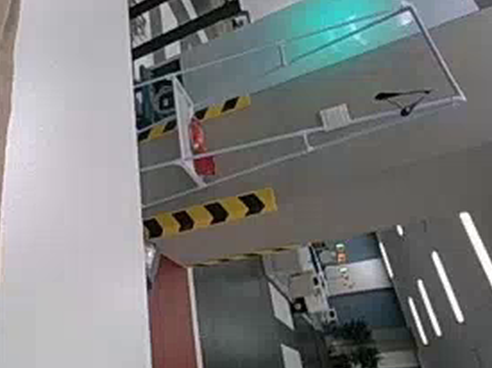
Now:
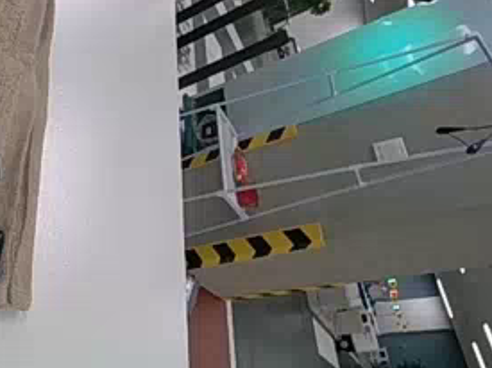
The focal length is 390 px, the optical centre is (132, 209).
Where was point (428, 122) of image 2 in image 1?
[368, 89]
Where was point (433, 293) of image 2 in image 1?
[376, 255]
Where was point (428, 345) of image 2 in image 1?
[371, 303]
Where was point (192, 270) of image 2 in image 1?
[153, 239]
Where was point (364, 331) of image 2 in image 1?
[315, 293]
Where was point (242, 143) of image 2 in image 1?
[198, 113]
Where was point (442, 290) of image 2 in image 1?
[384, 252]
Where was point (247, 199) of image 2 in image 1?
[204, 166]
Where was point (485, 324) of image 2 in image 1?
[419, 280]
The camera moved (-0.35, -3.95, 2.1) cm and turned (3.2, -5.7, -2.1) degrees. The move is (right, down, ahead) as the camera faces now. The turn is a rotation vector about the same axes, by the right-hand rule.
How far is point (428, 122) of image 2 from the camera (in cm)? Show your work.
Same point in image 1: (368, 89)
Lens distortion: small
Without the rotation = (368, 89) rotated by (-3.2, 5.7, 2.1) degrees = (425, 115)
Disparity in y = 115 - 122 = -7 px, too small to triangulate
Depth: about 177.5 cm
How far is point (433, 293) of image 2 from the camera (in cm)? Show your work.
Same point in image 1: (376, 255)
Lens distortion: small
Without the rotation = (376, 255) rotated by (-3.2, 5.7, 2.1) degrees = (434, 292)
Disparity in x = 434 - 433 = 1 px, too small to triangulate
Depth: about 1028.2 cm
